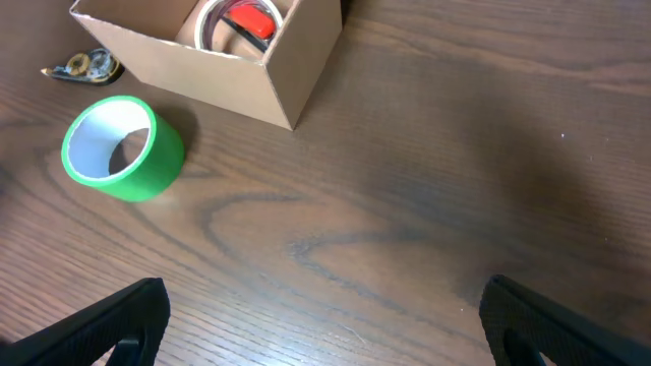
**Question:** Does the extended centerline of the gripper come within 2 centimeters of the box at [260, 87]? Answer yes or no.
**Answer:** No

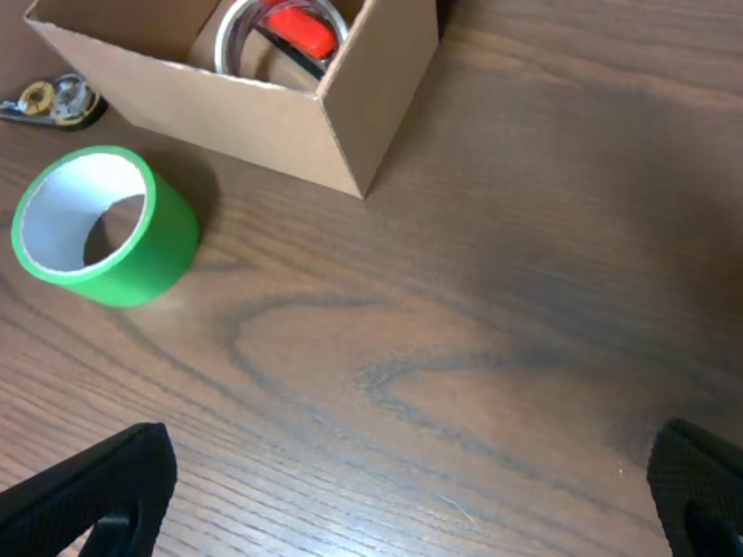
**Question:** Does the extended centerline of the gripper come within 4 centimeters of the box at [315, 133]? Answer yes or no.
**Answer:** No

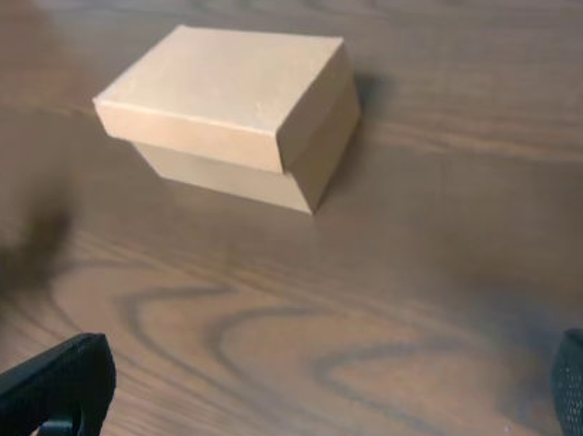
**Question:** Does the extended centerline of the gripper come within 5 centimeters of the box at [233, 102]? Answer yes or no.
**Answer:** No

